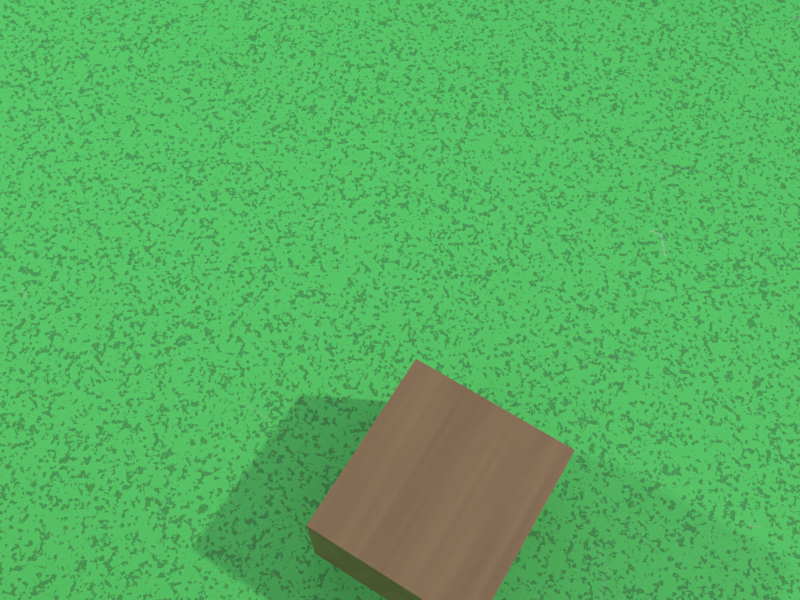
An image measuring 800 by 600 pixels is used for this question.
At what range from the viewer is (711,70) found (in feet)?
0.900

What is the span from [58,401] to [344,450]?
69mm

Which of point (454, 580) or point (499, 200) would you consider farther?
point (499, 200)

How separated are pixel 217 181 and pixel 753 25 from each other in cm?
16.3

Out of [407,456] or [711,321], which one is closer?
[407,456]

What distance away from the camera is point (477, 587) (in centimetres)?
18.3

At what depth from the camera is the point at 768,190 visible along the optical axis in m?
0.257

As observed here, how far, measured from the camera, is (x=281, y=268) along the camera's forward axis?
0.244 meters

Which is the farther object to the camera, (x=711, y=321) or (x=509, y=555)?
(x=711, y=321)

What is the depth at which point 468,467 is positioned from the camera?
0.635 feet

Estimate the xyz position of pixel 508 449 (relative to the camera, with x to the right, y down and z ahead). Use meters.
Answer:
(0.022, 0.030, 0.195)

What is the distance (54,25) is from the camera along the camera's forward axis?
27.6 centimetres

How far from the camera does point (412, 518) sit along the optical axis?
0.189 m

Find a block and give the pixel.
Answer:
[437,493]

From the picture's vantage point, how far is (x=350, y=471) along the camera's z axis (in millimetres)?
193

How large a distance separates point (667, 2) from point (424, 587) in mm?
191

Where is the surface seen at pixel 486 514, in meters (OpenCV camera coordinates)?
(0.017, 0.042, 0.189)

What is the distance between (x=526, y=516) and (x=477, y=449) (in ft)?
0.054
